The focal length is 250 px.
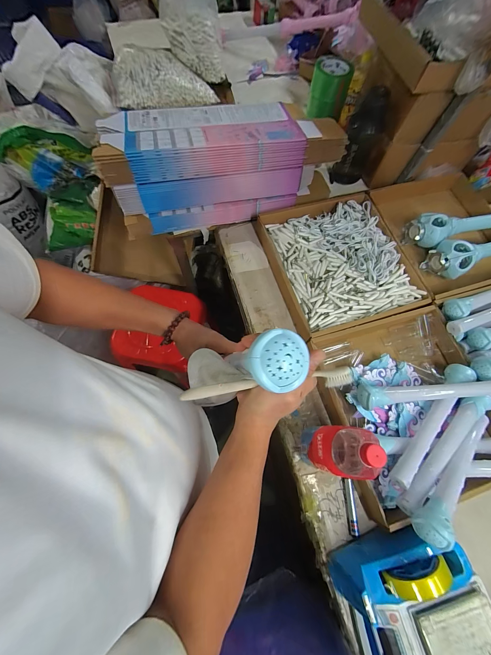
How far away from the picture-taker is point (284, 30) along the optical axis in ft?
3.312

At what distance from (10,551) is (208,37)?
129.2cm

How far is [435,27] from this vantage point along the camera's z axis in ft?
1.693

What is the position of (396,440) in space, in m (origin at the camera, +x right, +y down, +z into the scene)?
(0.308, 0.230, 0.515)

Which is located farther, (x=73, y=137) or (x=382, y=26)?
(x=73, y=137)

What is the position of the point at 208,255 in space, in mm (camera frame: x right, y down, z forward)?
(-157, -302, 1060)

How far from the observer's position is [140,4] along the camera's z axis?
1.786 m

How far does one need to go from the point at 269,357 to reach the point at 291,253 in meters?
0.558

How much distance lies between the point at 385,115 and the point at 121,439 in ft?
3.044

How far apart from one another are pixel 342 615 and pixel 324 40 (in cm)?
168.2

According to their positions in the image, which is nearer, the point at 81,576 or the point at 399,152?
the point at 81,576

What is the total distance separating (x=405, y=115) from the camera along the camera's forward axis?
2.111 feet

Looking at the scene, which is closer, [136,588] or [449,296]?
[136,588]

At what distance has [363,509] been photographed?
0.510 m

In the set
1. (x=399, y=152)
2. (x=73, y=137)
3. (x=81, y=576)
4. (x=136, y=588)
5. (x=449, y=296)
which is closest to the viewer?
(x=81, y=576)

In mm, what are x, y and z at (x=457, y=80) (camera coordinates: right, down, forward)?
(466, -542, 554)

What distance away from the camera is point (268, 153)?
0.609 meters

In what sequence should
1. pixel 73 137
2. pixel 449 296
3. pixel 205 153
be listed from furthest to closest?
pixel 73 137, pixel 449 296, pixel 205 153

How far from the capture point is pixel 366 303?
2.139 ft

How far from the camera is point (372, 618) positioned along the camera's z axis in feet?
1.197

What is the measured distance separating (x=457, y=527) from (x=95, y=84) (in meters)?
1.477

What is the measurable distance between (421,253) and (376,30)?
581mm

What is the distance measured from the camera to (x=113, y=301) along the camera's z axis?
364 mm
